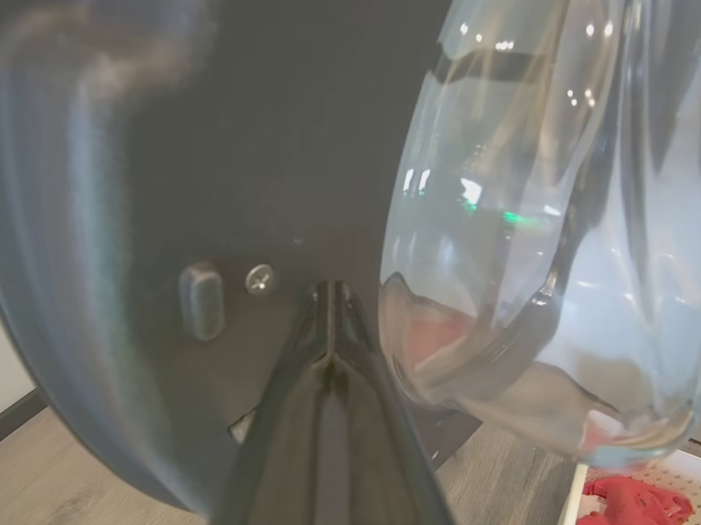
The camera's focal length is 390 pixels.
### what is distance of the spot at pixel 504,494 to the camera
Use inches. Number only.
21.1

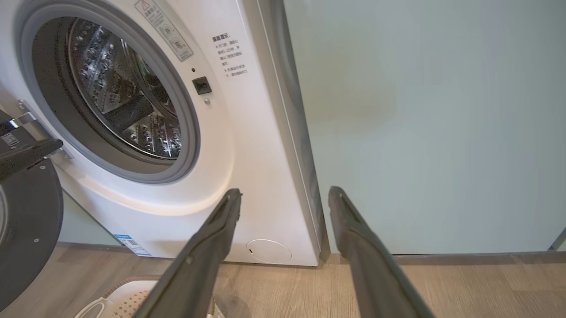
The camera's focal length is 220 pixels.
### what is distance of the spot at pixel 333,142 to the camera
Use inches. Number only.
12.3

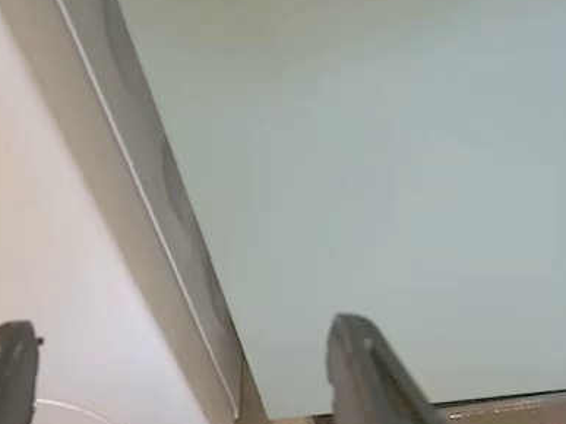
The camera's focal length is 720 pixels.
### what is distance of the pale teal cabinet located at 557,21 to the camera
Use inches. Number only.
10.3

